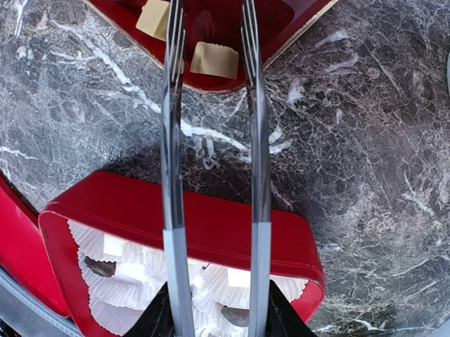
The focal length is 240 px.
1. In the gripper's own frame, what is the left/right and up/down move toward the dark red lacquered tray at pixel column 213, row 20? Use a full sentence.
To center the dark red lacquered tray at pixel column 213, row 20 on the tool axis, the gripper moves 4 millimeters to the left and 112 millimeters up.
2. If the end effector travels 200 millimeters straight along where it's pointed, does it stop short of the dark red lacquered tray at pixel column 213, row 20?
no
